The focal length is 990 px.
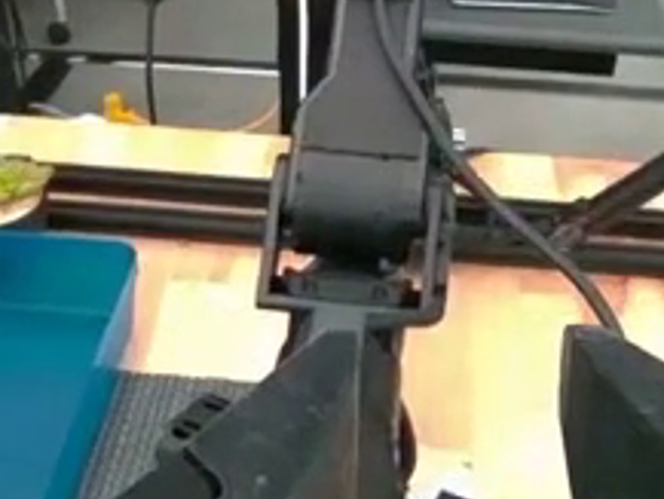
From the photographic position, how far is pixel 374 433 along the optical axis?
1.473 feet

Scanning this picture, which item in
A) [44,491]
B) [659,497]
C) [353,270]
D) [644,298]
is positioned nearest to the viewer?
[659,497]

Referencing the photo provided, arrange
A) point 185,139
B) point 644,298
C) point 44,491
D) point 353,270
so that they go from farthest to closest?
point 185,139 → point 644,298 → point 44,491 → point 353,270

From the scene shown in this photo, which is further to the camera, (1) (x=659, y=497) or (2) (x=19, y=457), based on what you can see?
(2) (x=19, y=457)

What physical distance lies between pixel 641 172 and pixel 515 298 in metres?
0.146

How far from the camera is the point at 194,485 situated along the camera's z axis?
6.9 centimetres

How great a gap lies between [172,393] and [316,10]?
1.711 feet

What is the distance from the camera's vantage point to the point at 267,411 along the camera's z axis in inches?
3.27

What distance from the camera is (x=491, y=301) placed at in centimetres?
80.8

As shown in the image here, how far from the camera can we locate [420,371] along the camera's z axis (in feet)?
2.430

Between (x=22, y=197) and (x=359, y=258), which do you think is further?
(x=22, y=197)

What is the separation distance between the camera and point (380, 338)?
0.441 m

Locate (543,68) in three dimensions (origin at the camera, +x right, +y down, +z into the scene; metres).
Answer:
(0.236, -0.202, 1.097)

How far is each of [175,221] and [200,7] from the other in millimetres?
2682

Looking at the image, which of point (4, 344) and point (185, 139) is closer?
point (4, 344)

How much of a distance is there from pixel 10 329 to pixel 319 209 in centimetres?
40.3

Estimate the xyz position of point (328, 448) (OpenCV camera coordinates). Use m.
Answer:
(0.000, 0.016, 0.080)

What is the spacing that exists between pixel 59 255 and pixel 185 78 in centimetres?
232.8

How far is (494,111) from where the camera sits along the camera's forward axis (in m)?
2.807

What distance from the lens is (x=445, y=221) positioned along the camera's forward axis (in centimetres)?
45.3

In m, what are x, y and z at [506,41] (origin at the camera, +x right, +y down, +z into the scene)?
(0.192, -0.230, 1.083)

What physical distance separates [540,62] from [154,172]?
45.7cm

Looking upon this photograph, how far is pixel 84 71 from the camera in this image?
2923 millimetres
